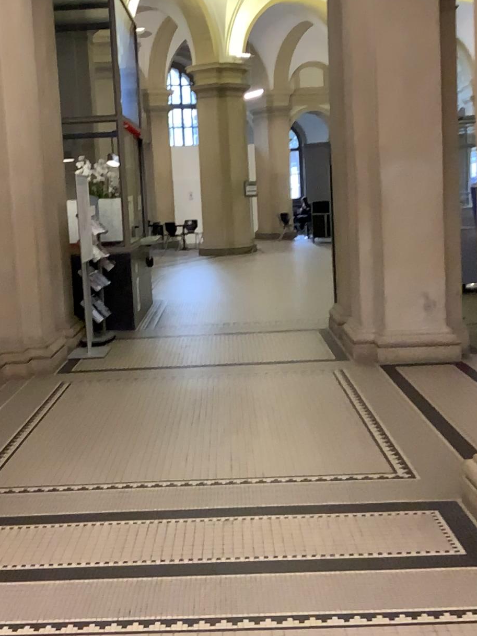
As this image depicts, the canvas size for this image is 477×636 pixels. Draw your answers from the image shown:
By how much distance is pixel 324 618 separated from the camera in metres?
3.09

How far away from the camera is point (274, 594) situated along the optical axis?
10.8 ft

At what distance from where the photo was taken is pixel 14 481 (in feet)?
14.9

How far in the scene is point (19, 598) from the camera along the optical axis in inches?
130

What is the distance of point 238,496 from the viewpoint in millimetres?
4258

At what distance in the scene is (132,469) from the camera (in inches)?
184

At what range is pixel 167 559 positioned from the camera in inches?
142
